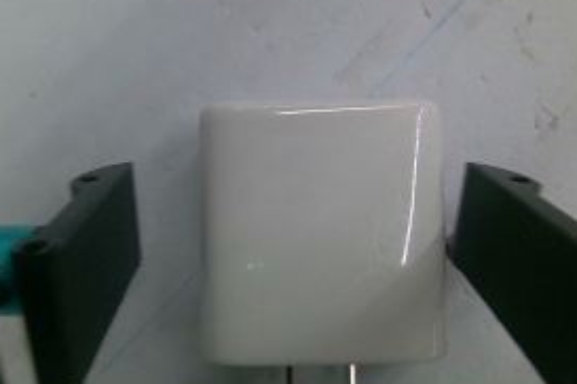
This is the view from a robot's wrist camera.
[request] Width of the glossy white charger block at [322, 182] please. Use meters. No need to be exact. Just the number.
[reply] 0.05
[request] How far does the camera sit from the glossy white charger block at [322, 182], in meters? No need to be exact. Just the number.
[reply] 0.09
